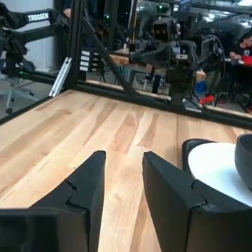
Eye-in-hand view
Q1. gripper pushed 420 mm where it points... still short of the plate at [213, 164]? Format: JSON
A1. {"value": false}

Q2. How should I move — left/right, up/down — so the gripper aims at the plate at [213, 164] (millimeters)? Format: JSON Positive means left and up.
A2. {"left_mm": -184, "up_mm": -158}

